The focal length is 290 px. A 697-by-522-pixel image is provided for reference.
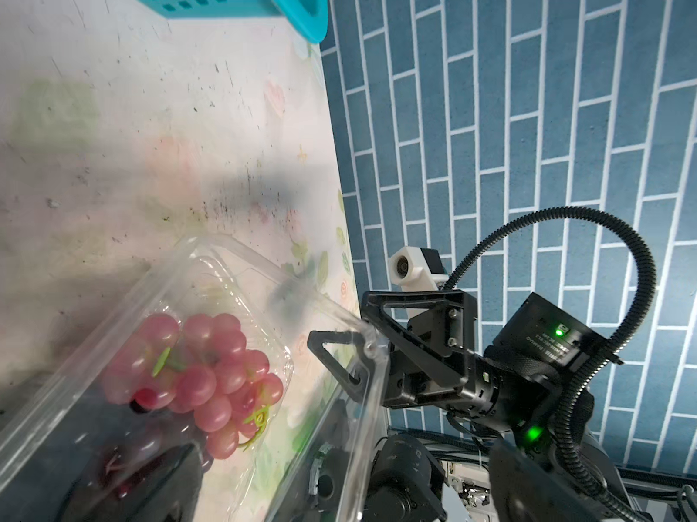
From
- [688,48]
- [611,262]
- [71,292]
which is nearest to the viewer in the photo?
[71,292]

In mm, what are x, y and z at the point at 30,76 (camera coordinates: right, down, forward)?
(-152, -83, 144)

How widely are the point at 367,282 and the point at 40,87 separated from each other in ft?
1.697

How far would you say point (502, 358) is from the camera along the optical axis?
0.261m

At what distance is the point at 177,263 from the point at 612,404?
27.83 inches

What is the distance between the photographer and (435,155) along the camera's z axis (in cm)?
50.0

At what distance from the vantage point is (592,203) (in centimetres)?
44.2

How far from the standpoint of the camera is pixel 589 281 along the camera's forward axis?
47.2 centimetres

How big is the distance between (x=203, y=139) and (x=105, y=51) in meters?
0.070

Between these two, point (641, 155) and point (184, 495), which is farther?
point (641, 155)

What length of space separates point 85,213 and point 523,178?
0.522 m

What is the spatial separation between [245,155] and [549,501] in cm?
29.7

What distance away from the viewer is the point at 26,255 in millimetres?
136

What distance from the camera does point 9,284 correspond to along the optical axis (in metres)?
0.129

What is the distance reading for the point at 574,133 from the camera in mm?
427

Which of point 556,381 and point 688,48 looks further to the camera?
point 688,48

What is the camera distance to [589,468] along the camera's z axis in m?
0.230

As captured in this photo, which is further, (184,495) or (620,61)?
(620,61)

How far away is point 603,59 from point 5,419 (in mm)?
632

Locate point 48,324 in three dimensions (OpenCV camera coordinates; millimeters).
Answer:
(-147, 29, 140)

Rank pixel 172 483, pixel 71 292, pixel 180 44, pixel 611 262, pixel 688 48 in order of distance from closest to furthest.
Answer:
pixel 172 483, pixel 71 292, pixel 180 44, pixel 688 48, pixel 611 262

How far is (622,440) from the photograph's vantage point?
0.520m

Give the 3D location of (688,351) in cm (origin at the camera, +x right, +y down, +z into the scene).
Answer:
(52.8, 13.2, 45.2)
